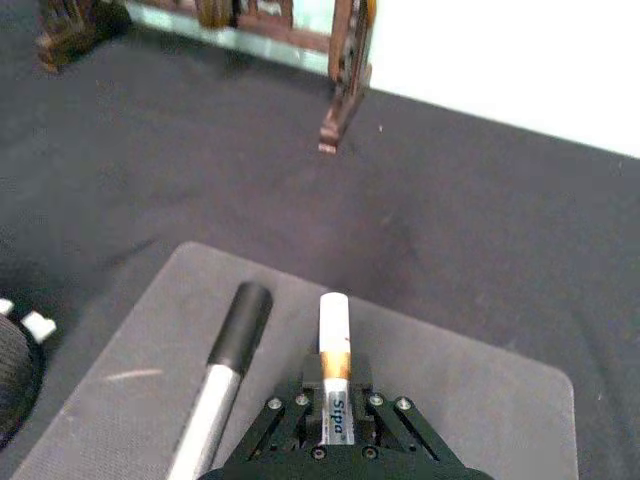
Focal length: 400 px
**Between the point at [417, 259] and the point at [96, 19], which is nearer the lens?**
the point at [417, 259]

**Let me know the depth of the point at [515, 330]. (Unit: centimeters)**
21.6 centimetres

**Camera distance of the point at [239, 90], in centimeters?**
33.3 centimetres

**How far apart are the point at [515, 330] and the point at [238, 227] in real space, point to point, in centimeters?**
17.2 centimetres

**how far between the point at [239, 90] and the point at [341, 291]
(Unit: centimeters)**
20.7 centimetres

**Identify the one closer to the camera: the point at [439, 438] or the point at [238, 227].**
the point at [439, 438]

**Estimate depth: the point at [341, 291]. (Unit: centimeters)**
22.4 centimetres

